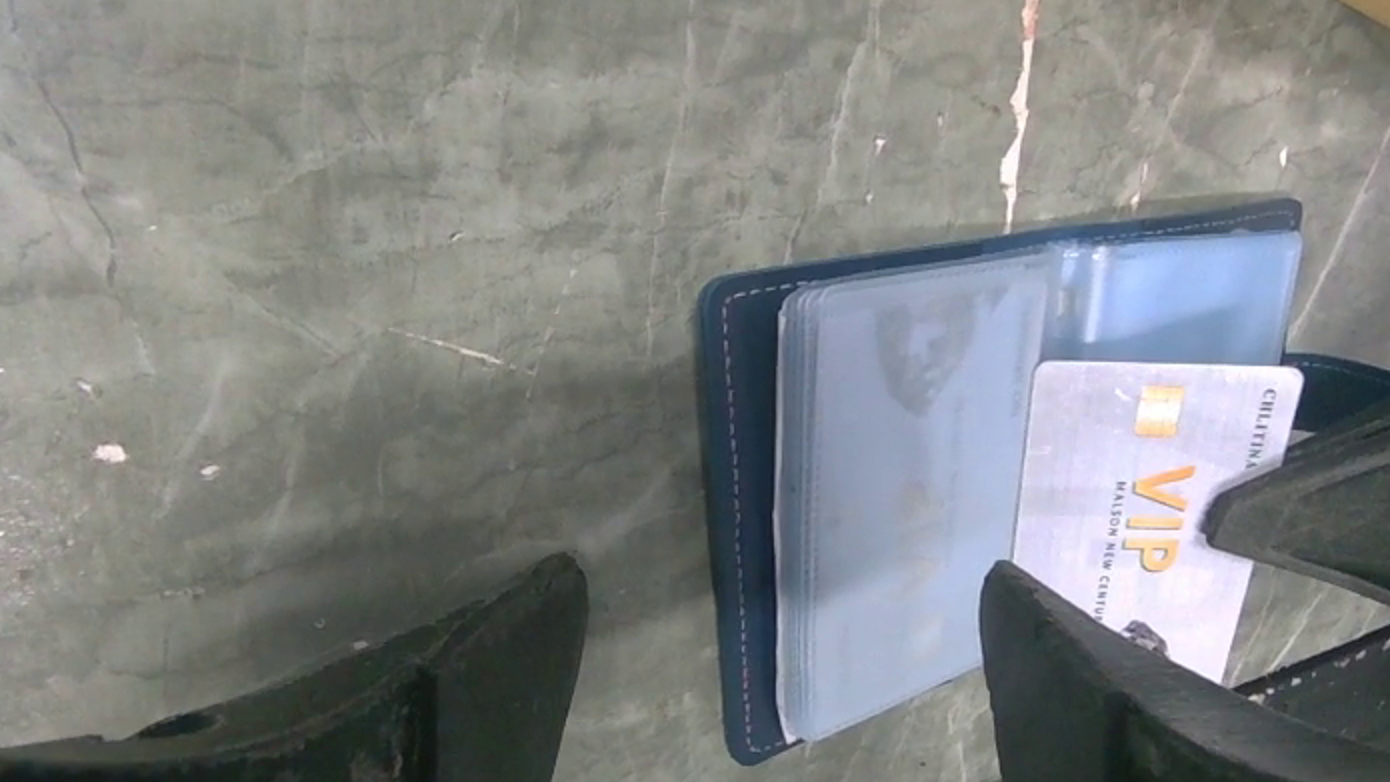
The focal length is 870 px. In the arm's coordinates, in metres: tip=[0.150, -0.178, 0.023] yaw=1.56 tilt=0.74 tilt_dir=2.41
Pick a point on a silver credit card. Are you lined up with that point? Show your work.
Silver credit card: at (1149, 433)
Going straight down, the gripper lands at: (748, 543)
Error right in the image ≈ 0.086 m
Error up in the image ≈ 0.013 m
Image right, in the arm's axes = (cos(yaw), sin(yaw)) = (cos(1.56), sin(1.56)) = (0.011, 1.000)
Image up, in the arm's axes = (-sin(yaw), cos(yaw)) = (-1.000, 0.011)
Move = error right · image right + error up · image up = 0.086 · (0.011, 1.000) + 0.013 · (-1.000, 0.011) = (-0.012, 0.086) m
Target = tip + move = (0.150, -0.178) + (-0.012, 0.086) = (0.138, -0.092) m
Distance to move = √((-0.012)² + 0.086²) = 0.087 m
Lined up (within 0.02 m)? 0.087 ≥ 0.02, so no
